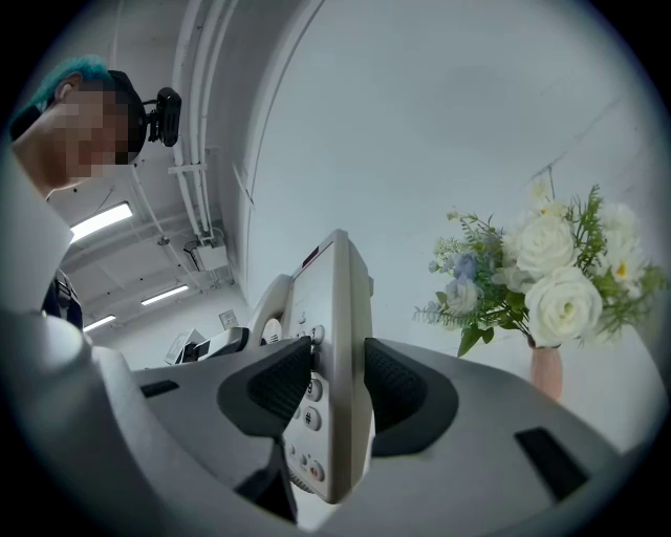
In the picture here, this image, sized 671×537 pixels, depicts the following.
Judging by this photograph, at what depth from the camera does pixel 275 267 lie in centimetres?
129.2

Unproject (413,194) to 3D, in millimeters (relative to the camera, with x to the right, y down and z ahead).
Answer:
(191, -169, 356)

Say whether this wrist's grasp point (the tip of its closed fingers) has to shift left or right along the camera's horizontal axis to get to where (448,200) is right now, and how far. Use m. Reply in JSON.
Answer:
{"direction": "right", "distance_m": 0.258}

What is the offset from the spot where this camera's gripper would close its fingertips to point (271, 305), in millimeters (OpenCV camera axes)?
(-73, 0, 73)

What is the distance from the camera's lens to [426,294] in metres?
0.413

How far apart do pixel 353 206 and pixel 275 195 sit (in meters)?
0.629

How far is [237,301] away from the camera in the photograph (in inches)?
179.40

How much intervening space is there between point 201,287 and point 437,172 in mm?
5683

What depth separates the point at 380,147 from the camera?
0.369m

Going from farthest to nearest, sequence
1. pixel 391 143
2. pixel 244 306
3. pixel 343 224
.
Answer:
pixel 244 306 → pixel 343 224 → pixel 391 143

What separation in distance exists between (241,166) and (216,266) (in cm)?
273.0

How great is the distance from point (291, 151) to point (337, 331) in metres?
0.820

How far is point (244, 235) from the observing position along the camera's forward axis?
1.818m

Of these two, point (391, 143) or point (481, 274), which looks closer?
point (481, 274)

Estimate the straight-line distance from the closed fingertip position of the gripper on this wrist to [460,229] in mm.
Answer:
369

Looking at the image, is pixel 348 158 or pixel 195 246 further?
pixel 195 246

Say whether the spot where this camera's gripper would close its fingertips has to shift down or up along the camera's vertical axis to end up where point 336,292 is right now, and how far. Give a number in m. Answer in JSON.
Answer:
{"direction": "up", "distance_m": 0.033}

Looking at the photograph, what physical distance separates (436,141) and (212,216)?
3.497m

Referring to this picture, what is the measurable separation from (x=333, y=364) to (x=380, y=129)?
510 millimetres

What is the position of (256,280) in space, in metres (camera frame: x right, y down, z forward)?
(-1.169, 0.268, 2.132)

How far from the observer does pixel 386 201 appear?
41.8cm

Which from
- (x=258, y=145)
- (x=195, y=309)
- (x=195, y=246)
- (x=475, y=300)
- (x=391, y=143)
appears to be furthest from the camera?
(x=195, y=309)

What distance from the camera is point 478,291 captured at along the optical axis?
0.132 meters

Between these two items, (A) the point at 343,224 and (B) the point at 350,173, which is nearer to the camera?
(B) the point at 350,173

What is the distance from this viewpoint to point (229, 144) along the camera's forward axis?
1.381m

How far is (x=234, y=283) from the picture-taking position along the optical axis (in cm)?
470.4

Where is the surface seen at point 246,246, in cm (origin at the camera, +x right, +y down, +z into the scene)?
(-120.2, -20.0, 193.4)
